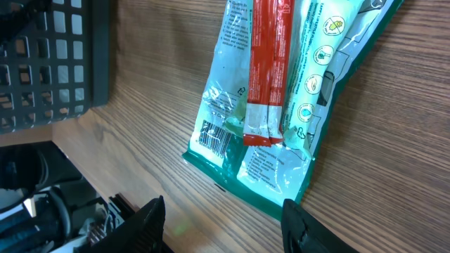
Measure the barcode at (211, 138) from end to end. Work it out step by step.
Real size ≈ 3.4 cm
Edges: (200, 132), (227, 146)
Size in pixels = sqrt((227 - 200)^2 + (146 - 132)^2) = 30 px
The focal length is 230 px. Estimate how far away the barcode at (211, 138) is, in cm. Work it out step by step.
Distance from the camera = focal length * real size / size in pixels = 230 * 3.4 / 30 = 26.1 cm
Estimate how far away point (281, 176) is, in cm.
20.5
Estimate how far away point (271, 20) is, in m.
0.150
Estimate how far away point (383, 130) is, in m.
0.162
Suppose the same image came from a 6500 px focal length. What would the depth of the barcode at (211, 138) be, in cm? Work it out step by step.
Distance from the camera = focal length * real size / size in pixels = 6500 * 3.4 / 30 = 736.7 cm
